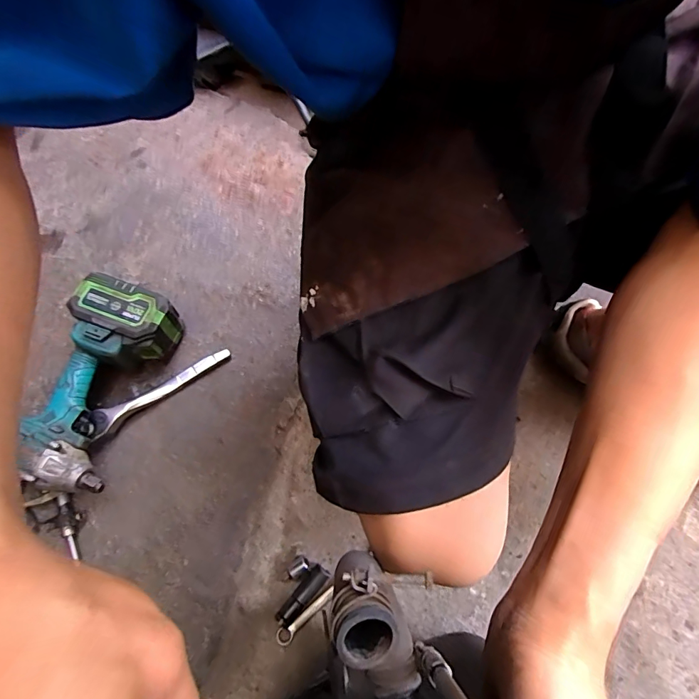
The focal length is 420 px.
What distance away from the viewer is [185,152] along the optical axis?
0.76 metres

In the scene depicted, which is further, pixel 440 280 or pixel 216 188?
pixel 216 188

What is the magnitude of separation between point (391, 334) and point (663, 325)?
158 millimetres

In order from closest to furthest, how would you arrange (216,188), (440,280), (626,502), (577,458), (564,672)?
(564,672) < (626,502) < (577,458) < (440,280) < (216,188)

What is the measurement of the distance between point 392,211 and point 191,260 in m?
0.45

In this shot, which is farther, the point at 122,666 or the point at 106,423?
the point at 106,423

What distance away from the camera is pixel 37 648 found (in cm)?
11.8

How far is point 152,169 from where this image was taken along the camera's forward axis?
0.74m

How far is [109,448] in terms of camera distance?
56.4 centimetres

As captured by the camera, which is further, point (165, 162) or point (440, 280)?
point (165, 162)

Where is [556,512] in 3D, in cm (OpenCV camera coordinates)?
(10.9, 8.6, 22.1)

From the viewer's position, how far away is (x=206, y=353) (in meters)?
0.62

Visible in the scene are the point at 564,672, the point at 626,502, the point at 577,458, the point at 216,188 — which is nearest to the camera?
the point at 564,672

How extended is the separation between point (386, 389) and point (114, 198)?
0.68 m

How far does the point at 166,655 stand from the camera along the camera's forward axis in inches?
5.60

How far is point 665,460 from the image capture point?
0.19 meters

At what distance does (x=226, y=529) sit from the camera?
0.54 meters

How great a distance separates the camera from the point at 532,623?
7.33 inches

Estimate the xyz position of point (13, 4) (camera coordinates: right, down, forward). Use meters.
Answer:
(-0.133, -0.137, 0.166)

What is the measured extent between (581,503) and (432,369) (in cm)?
11.5

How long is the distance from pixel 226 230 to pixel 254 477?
1.282 feet

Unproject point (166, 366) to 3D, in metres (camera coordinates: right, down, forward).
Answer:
(-0.263, 0.025, 0.603)

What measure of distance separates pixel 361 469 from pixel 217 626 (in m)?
0.39
